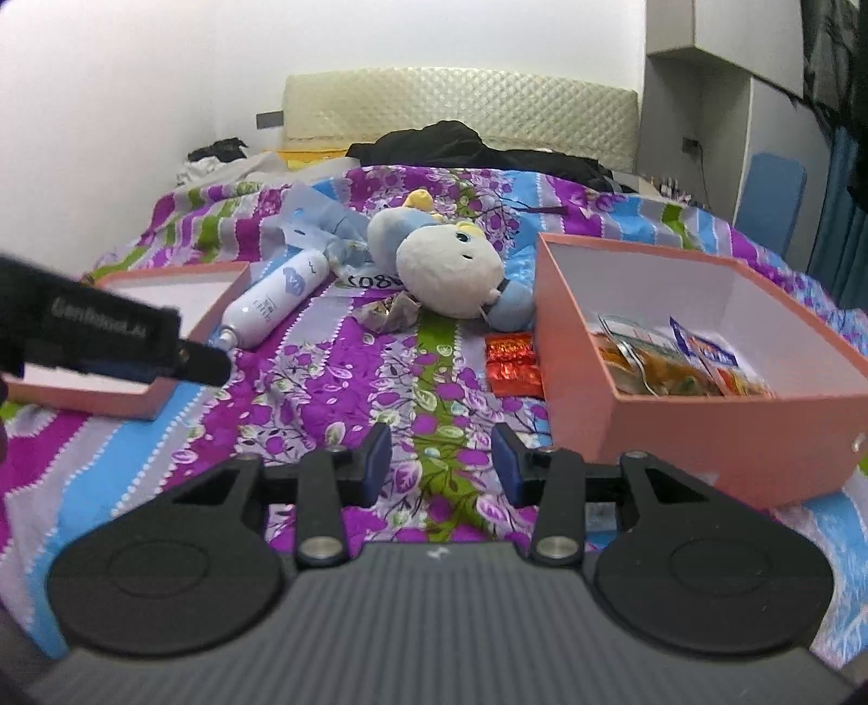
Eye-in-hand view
The width of the plush toy at <447, 265> is 114 millimetres.
Measured point to point, the crinkled red foil packet at <510, 358> and the plush toy at <447, 265> are 124 millimetres apart.
Measured from the camera, the plush toy at <447, 265> is 445 millimetres away.
